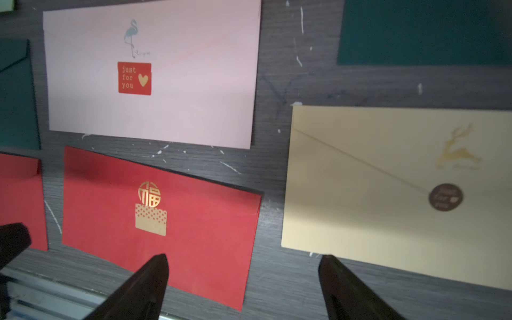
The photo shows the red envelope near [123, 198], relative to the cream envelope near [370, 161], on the left.
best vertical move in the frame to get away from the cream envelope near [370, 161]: down
